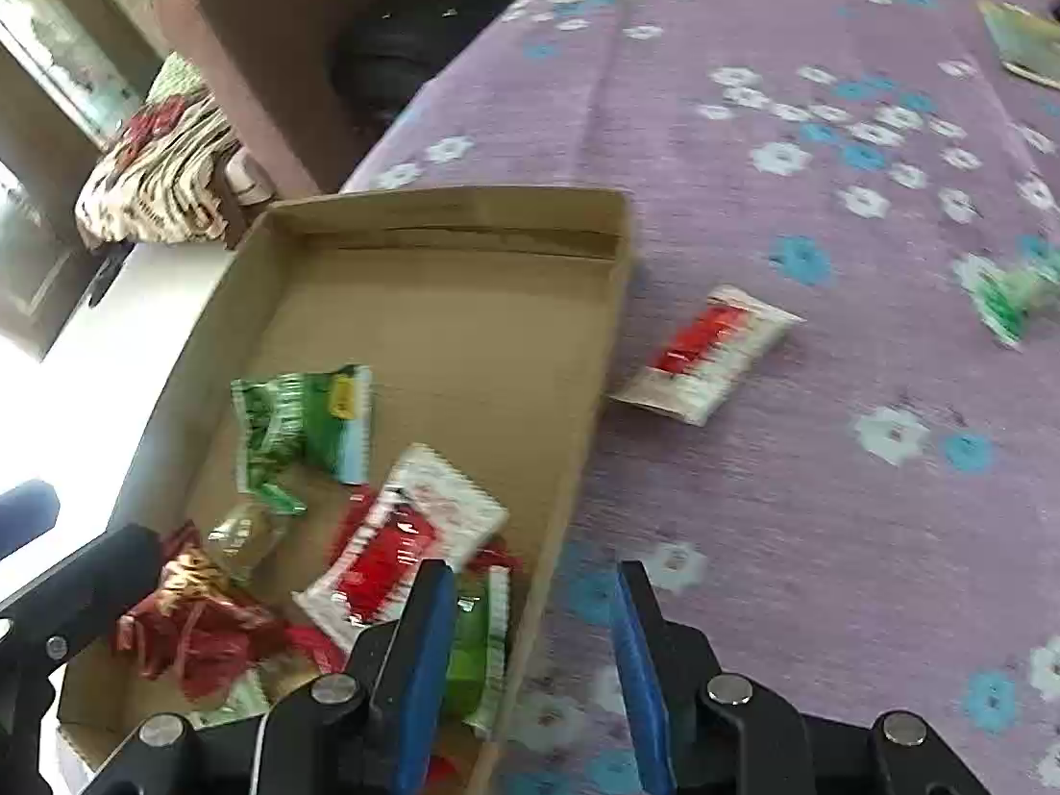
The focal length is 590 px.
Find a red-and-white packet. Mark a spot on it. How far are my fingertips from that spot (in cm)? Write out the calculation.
Where the fingertips would meet: at (536, 587), depth ≈ 12.9 cm
Red-and-white packet: at (701, 365), depth ≈ 20.2 cm
Ahead = object depth - fingertip depth = 20.2 - 12.9 = 7.3 cm
Right of the fingertips ≈ 5.8 cm
Down from the fingertips ≈ -5.7 cm
Distance = √(ahead² + right² + down²) = √(7.3² + 5.8² + (-5.7)²) = 10.9 cm
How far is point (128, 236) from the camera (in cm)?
179.6
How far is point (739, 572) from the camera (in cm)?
18.3
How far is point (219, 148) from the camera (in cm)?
128.5
